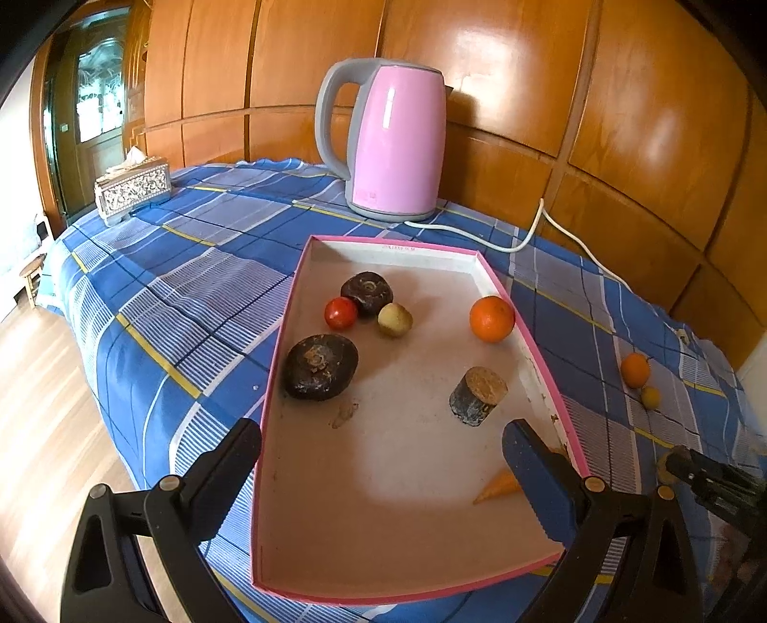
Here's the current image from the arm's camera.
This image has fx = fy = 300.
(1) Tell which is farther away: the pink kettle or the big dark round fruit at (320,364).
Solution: the pink kettle
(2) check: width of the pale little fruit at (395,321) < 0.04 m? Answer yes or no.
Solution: yes
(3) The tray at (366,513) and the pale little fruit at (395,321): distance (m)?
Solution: approx. 0.137 m
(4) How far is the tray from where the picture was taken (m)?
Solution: approx. 0.138 m
